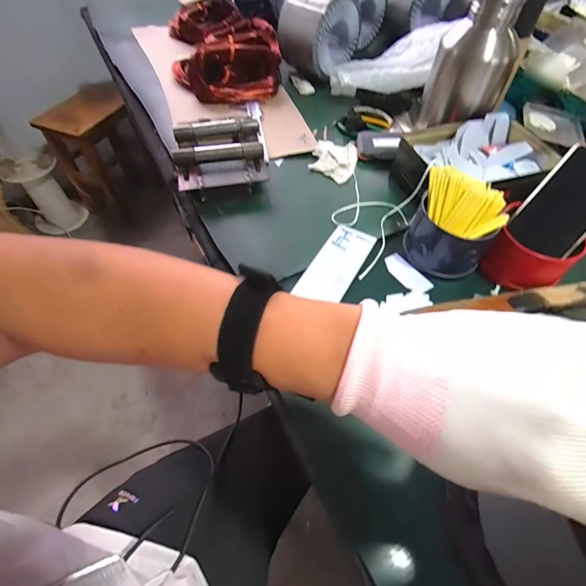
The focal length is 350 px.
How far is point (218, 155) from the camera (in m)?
0.532
